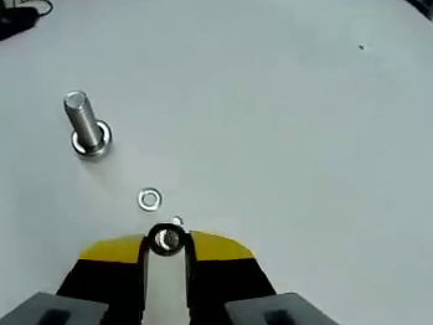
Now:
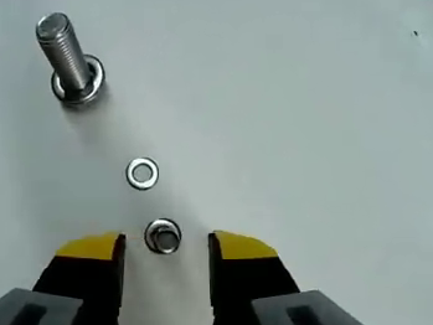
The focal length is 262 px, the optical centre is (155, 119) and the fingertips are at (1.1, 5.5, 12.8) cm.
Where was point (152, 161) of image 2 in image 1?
[156, 190]
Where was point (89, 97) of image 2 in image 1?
[101, 151]
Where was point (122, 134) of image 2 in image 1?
[129, 174]
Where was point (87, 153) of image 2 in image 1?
[103, 193]
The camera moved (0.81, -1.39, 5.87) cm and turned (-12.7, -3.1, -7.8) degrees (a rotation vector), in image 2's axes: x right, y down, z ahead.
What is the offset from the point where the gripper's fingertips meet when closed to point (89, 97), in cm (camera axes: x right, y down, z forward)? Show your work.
Match in image 1: (101, 151)
Lens distortion: small
With the camera's turn undone = (101, 151) rotated by (12.7, 3.1, 7.8) degrees = (116, 86)
Shift in x = 116 − 89 = 27 px
Pixels from centre = 116 − 155 = -39 px
Depth = (focal length × move right − pixels from centre × move ahead) / shift = (262 × 0.81 − (-39) × 5.87) / 27 = (212.22 − (-228.93)) / 27 = 441.15 / 27 = 16.3 cm
Right of the camera = (x − centre x) × depth / focal length = (89 − 155) × 16.3 / 262 = -4.1 cm
Down from the camera = (y − centre y) × depth / focal length = (97 − 119) × 16.3 / 262 = -1.4 cm
From the fingertips = (right, down, depth) − fingertips = (-4.1, -1.4, 16.3) − (1.1, 5.5, 12.8) = (-5.2, -6.9, 3.5) cm
If I closed now, would that point be between the fingertips? no
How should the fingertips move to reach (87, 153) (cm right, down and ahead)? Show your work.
Match in image 1: (103, 193)
Lens distortion: small
With the camera's turn undone = (103, 193) rotated by (12.7, 3.1, 7.8) degrees = (114, 126)
Shift in x = 114 − 87 = 27 px
Pixels from centre = 114 − 155 = -41 px
Depth = (focal length × move right − pixels from centre × move ahead) / shift = (262 × 0.81 − (-41) × 5.87) / 27 = (212.22 − (-240.67)) / 27 = 452.89 / 27 = 16.8 cm
Right of the camera ≈ -4.5 cm
Down from the camera ≈ 2.3 cm
From the fingertips = (right, down, depth) − fingertips = (-4.5, 2.3, 16.8) − (1.1, 5.5, 12.8) = (-5.6, -3.2, 4.0) cm
If I closed now, would that point be between the fingertips? no
